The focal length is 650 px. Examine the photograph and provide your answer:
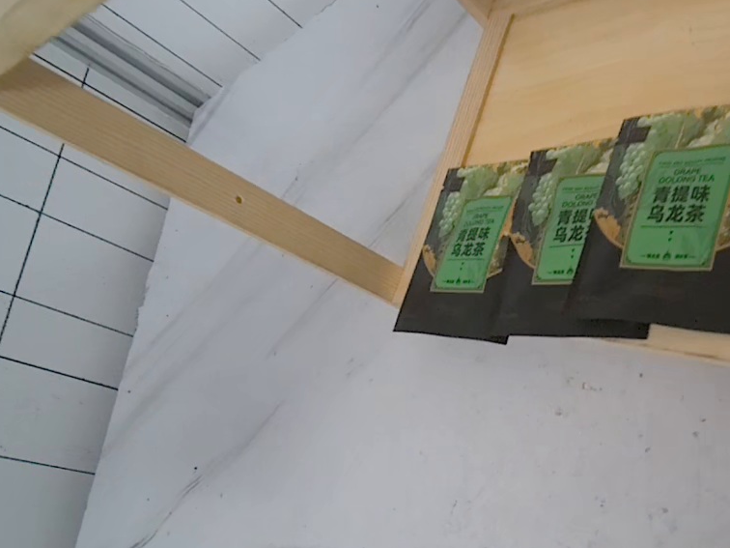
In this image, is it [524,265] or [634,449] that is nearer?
[634,449]

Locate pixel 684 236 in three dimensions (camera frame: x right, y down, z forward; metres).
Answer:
(0.121, -0.015, 0.230)

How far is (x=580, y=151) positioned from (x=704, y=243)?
3.29 inches

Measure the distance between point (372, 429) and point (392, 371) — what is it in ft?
0.108

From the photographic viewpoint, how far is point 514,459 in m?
0.284

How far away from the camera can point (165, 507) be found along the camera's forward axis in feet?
1.769

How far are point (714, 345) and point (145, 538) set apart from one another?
47.8 cm

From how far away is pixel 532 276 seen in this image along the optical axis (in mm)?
282

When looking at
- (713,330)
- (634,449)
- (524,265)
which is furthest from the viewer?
(524,265)

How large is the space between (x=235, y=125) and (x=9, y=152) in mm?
205

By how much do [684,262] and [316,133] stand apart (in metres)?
0.394

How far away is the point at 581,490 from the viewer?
9.76 inches

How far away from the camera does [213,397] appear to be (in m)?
0.542

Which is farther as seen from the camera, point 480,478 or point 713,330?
point 480,478

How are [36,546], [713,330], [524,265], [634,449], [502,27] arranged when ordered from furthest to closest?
[36,546] → [502,27] → [524,265] → [634,449] → [713,330]

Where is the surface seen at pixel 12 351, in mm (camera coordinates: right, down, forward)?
(-311, 75, 698)

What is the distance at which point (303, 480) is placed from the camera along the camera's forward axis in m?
0.408

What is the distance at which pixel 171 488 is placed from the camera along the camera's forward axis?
54.5 cm

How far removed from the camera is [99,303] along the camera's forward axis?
0.755 m

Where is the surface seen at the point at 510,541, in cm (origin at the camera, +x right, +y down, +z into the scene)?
(6.3, 11.0, 26.7)

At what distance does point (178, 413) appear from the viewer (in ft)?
1.913

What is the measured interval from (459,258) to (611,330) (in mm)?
101
